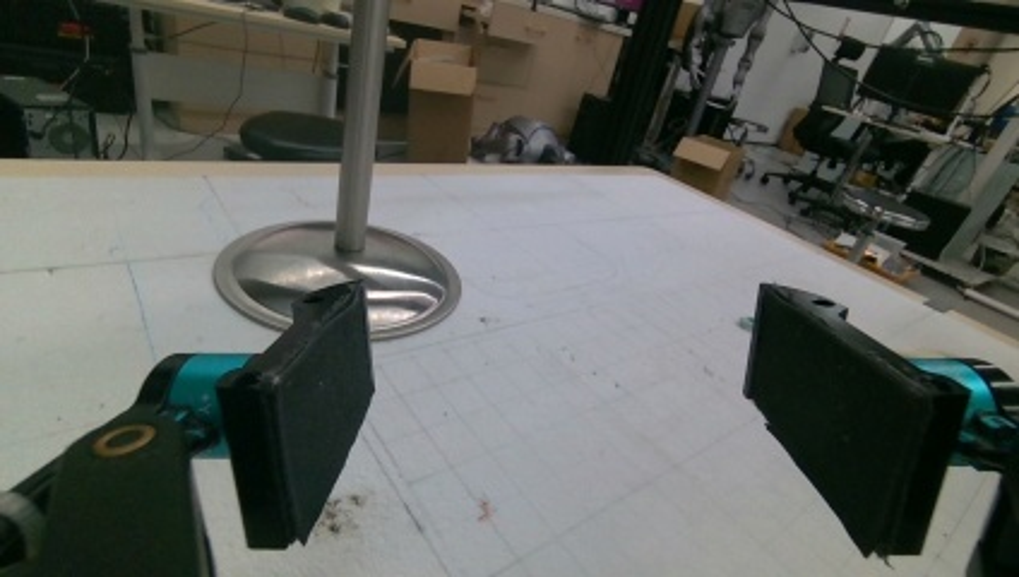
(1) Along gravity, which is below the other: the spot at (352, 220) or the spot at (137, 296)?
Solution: the spot at (137, 296)
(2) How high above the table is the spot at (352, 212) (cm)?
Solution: approximately 4.5 centimetres
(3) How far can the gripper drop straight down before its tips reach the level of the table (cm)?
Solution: approximately 11.9 centimetres
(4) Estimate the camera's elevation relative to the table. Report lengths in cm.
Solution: approximately 17.7 centimetres
